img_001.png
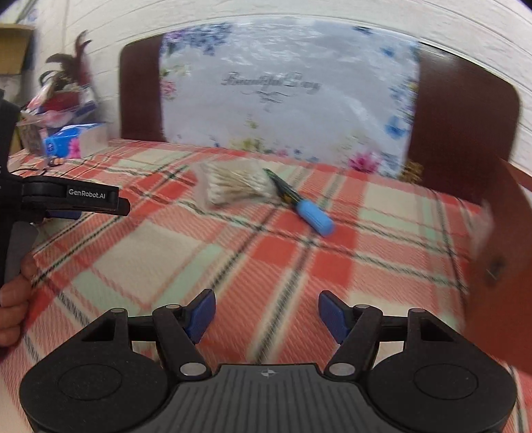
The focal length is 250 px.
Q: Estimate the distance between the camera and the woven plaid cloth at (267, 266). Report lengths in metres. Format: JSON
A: {"value_m": 0.193}
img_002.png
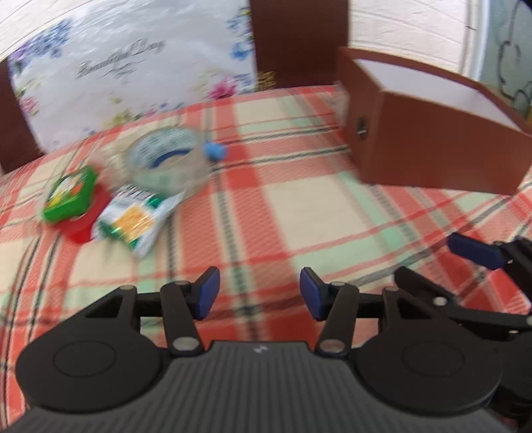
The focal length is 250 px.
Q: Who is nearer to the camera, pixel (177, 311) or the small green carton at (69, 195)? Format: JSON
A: {"value": "pixel (177, 311)"}
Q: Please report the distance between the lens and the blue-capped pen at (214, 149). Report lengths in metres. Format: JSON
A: {"value_m": 0.271}
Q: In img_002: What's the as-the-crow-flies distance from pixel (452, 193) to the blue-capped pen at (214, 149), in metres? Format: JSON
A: {"value_m": 0.283}
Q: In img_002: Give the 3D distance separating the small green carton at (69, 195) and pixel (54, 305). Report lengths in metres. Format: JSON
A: {"value_m": 0.111}
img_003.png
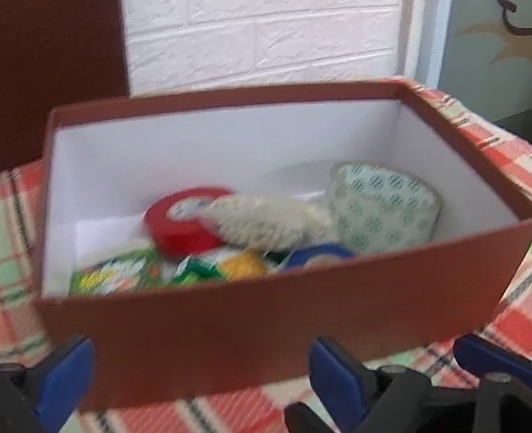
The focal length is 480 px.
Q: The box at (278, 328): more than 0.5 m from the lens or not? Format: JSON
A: {"value": false}
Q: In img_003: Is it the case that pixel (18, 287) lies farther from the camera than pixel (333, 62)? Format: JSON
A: {"value": false}
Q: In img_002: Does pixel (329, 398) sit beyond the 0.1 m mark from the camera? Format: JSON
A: {"value": false}
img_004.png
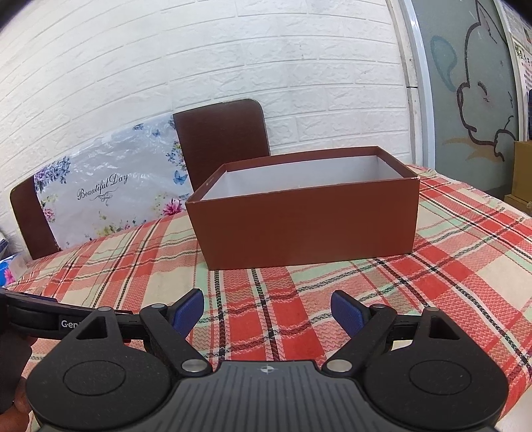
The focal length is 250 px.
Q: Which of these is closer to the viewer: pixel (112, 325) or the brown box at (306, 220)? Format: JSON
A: {"value": "pixel (112, 325)"}
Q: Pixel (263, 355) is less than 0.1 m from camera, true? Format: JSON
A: {"value": false}
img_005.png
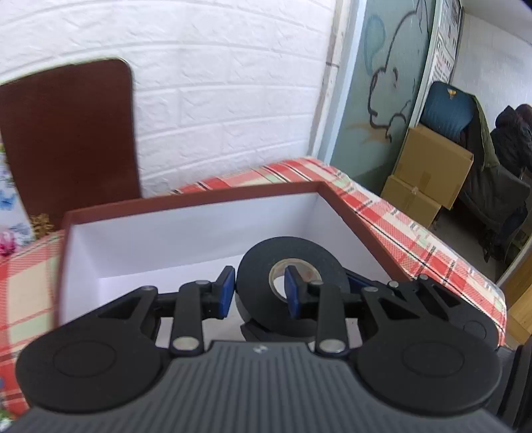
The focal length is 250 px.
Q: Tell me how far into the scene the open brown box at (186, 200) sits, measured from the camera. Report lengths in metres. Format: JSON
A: {"value_m": 0.237}
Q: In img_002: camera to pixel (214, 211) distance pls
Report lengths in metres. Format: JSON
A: {"value_m": 0.223}
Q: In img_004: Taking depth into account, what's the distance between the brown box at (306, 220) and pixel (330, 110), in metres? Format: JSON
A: {"value_m": 0.477}
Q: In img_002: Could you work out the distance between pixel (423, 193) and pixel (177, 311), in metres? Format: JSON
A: {"value_m": 0.261}
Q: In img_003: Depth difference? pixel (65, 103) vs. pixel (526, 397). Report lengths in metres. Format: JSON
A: {"value_m": 0.369}
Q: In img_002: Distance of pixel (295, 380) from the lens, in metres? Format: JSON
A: {"value_m": 0.048}
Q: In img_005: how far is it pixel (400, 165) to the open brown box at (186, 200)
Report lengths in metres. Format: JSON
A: {"value_m": 1.317}
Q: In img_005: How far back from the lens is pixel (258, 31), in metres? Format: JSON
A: {"value_m": 0.392}
